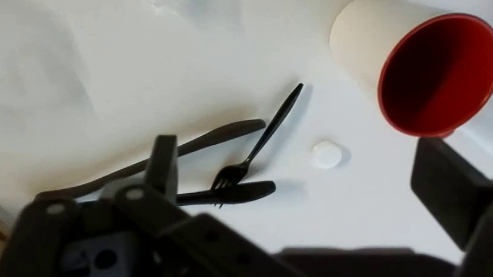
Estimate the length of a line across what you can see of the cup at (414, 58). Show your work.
Physical span ~ 8.5 cm
Opposite edges: (398, 130), (426, 6)
Apparent span = sqrt((426 - 398)**2 + (130 - 6)**2) = 127 px
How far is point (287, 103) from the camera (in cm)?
39.7
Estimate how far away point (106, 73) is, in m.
0.37
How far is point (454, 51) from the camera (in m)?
0.32
